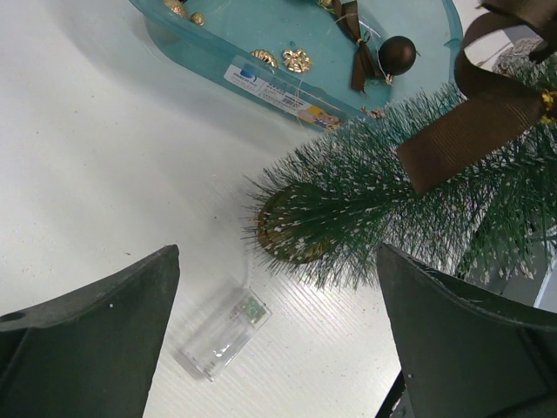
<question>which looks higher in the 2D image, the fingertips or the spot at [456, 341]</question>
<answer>The fingertips.</answer>
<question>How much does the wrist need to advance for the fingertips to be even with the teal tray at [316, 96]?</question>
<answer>7.4 in.</answer>
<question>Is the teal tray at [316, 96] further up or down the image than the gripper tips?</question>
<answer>Up.</answer>
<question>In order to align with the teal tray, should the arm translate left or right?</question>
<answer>Right.</answer>
